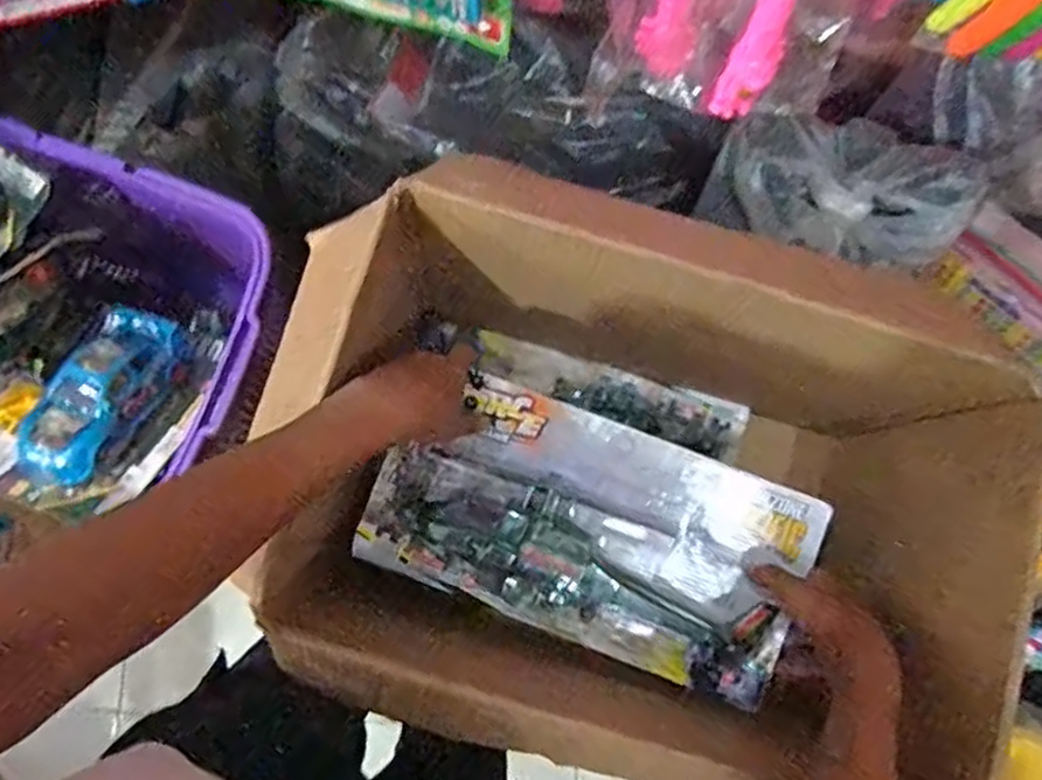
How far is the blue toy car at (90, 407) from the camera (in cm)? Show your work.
Edges: (163, 317), (35, 482)
Physical size ≈ 17.1 cm
Apparent size = √((163 - 35)² + (482 - 317)²) = 209 px
Focal length ≈ 740 px
Depth = focal length · physical size / apparent size = 740 · 17.1 / 209 = 60.5 cm
